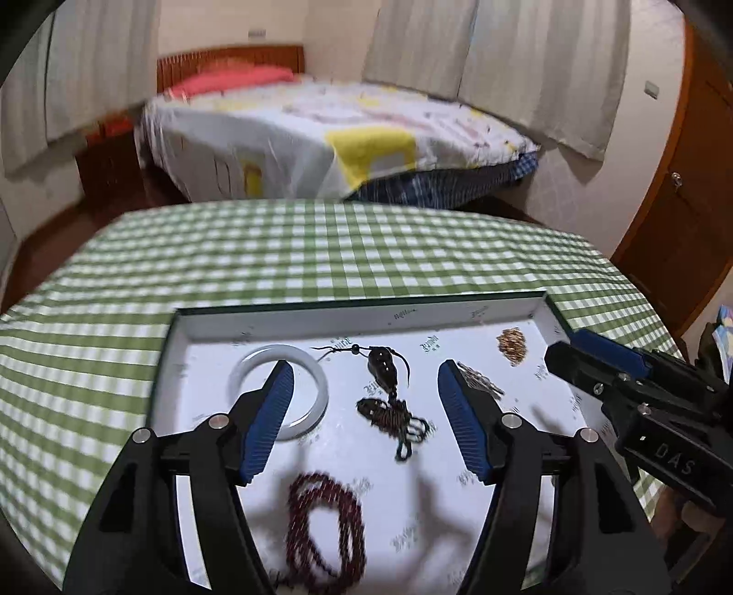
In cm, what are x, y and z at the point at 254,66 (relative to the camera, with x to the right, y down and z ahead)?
(-81.5, -167.1, 142.3)

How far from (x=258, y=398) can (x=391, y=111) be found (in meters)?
0.858

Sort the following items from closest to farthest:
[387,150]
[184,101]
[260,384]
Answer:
1. [260,384]
2. [387,150]
3. [184,101]

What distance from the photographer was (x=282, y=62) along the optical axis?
180.3cm

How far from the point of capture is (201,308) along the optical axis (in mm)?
183

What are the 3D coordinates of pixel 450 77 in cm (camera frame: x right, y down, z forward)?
(50.4, -132.4, 127.8)

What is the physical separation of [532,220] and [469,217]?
4.563 feet

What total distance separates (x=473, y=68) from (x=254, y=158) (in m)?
1.519

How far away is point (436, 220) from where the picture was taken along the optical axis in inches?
16.45

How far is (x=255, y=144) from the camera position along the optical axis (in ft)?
1.619

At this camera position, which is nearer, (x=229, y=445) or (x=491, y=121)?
(x=229, y=445)

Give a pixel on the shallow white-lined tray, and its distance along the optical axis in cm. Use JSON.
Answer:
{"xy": [348, 316], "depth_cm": 21.1}

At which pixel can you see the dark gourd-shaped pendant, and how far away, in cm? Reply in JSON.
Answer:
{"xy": [383, 362], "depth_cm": 19.6}

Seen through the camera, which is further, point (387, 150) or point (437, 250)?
point (387, 150)

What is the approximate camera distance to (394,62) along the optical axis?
1428 millimetres

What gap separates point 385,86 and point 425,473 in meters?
2.133

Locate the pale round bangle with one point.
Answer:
[321, 380]

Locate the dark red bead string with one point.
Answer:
(325, 527)

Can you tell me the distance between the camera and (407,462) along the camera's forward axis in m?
0.158

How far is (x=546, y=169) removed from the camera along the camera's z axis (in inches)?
50.09

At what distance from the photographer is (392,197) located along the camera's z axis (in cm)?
54.7
